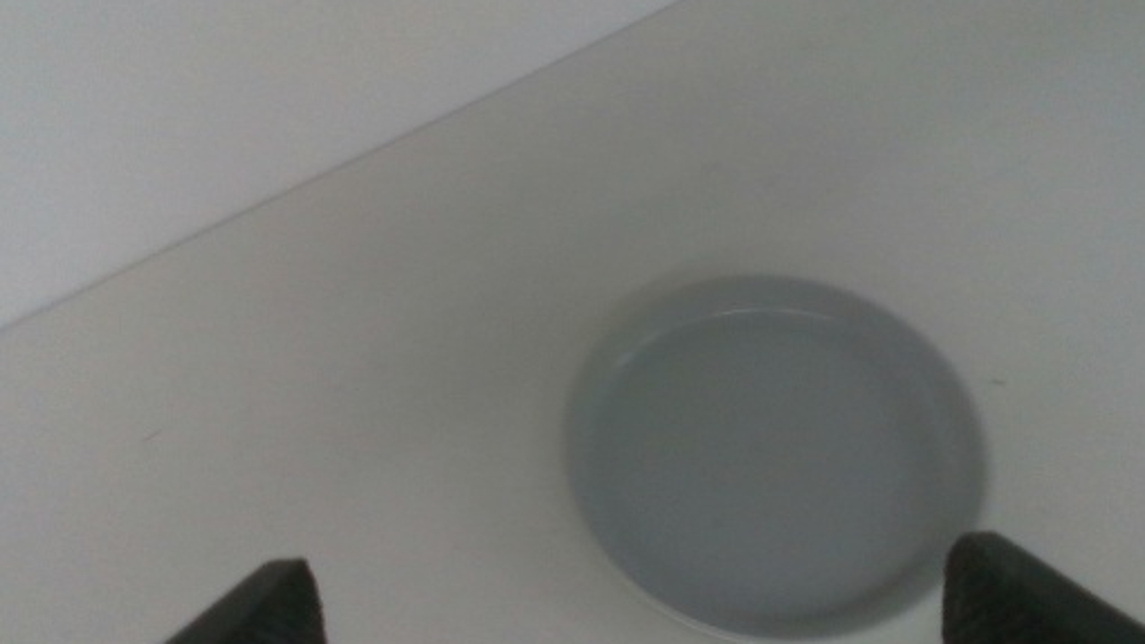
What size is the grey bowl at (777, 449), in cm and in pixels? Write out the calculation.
Physical size ≈ 19.8 cm
Opposite edges: (569, 457), (982, 457)
Apparent size = 982 − 569 = 413 px
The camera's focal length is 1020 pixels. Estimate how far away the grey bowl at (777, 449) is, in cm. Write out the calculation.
Depth = focal length × physical size ÷ apparent size = 1020 × 19.8 ÷ 413 = 48.9 cm
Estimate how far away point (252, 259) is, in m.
0.581
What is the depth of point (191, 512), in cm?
47.7
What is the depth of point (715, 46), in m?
0.709
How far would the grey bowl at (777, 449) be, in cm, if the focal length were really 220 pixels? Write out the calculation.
Depth = focal length × physical size ÷ apparent size = 220 × 19.8 ÷ 413 = 10.5 cm
